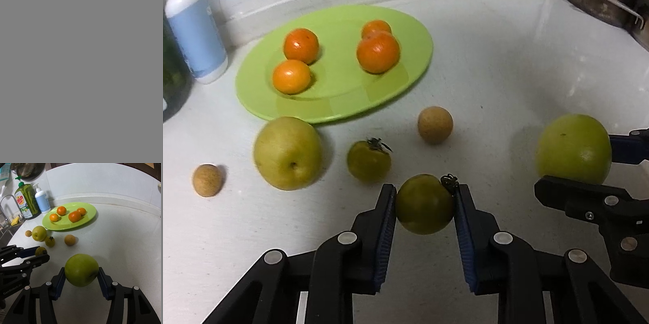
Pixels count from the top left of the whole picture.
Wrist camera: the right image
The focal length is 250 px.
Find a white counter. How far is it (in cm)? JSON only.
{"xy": [508, 79], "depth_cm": 25.4}
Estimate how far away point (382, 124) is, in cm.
20.4
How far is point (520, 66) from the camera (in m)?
0.27
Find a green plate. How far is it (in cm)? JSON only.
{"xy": [416, 43], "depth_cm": 25.8}
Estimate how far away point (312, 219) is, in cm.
14.7
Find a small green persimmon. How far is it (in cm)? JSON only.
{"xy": [425, 204], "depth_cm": 10.5}
